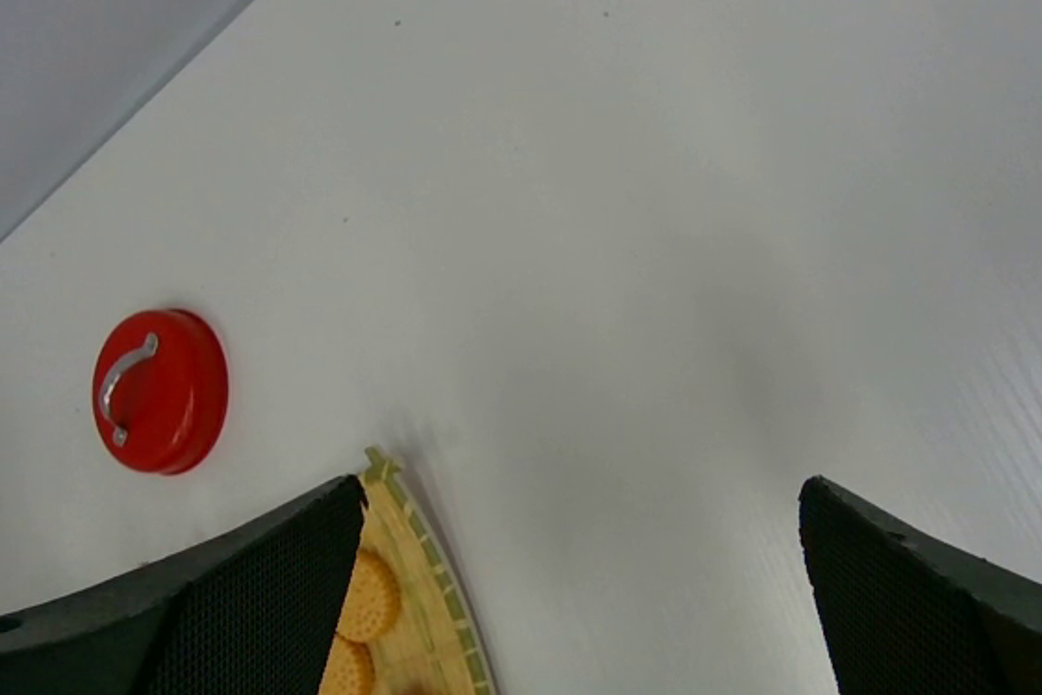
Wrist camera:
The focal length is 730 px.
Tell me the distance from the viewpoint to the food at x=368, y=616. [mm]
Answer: Roughly 381 millimeters from the viewpoint.
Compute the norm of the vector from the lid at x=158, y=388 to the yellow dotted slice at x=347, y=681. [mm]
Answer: They're about 219 millimeters apart.
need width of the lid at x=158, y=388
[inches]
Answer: Somewhere near 3.1 inches.
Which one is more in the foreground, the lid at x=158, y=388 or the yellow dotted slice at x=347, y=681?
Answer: The yellow dotted slice is in front.
